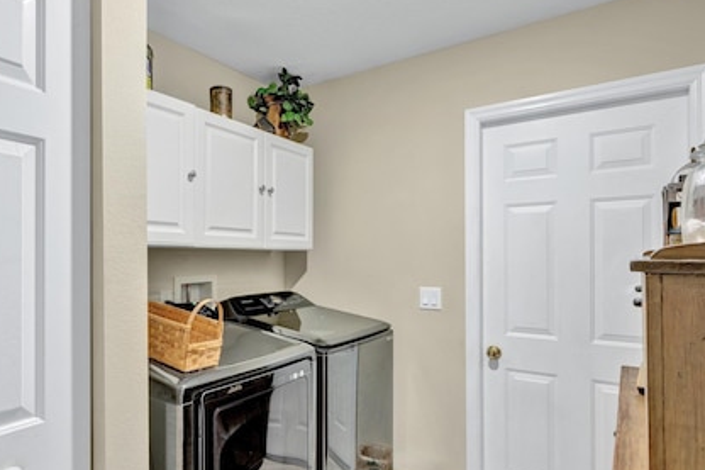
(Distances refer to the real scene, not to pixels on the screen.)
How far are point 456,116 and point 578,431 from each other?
1.62m

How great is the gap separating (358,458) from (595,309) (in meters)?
1.29

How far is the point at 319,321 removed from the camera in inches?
88.9

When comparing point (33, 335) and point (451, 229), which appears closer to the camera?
point (33, 335)

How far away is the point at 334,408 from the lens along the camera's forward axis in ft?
6.59

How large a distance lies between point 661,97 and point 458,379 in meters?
1.54

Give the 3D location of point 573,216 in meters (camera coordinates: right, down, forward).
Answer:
(1.00, -0.08, 2.23)

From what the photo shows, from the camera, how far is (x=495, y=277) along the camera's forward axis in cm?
238

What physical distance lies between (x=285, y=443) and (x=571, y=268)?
4.96 ft

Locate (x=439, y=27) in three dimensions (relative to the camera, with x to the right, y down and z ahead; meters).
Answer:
(0.40, -0.98, 2.27)

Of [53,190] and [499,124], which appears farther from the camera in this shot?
[499,124]

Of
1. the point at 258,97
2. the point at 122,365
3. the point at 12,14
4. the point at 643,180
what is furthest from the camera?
the point at 258,97

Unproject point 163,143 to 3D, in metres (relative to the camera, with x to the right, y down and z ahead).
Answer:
(-0.79, -0.38, 1.81)

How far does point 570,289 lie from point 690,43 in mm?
1085

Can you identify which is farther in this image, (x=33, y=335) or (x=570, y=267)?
(x=570, y=267)

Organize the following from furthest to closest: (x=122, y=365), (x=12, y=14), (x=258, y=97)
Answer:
(x=258, y=97)
(x=122, y=365)
(x=12, y=14)

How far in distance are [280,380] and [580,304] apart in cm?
143

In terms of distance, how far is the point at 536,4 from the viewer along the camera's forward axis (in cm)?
211

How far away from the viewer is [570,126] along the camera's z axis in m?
2.25

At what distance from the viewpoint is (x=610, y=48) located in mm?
2147

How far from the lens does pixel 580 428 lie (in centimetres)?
218

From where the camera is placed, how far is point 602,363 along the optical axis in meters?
2.15

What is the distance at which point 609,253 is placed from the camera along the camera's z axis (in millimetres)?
2154
